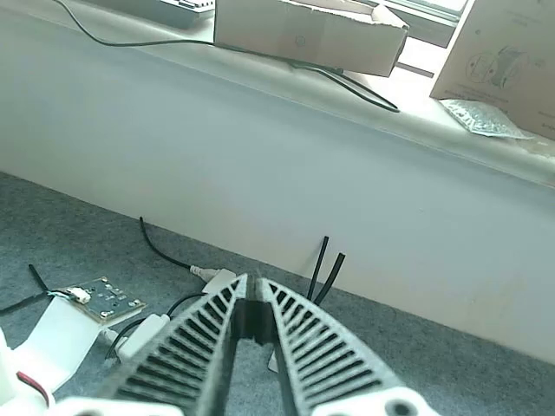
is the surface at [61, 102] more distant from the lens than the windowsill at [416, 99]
Yes.
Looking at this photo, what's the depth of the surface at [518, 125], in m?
Roughly 0.410 m.
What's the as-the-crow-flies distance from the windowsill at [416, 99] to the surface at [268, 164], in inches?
Roughly 6.9 in.
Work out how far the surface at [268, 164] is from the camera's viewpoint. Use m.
Roughly 0.459 m.
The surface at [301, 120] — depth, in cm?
Roughly 41.9 cm.
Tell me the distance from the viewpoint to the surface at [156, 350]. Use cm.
Roughly 9.2 cm.
